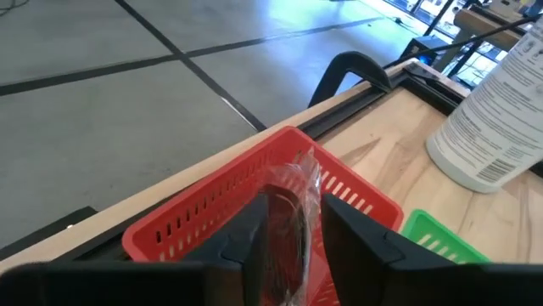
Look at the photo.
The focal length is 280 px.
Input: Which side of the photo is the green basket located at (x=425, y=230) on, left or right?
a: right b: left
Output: a
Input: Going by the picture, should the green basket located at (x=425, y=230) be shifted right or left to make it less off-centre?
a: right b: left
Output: b
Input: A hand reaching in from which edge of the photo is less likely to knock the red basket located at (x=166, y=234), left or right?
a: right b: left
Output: a
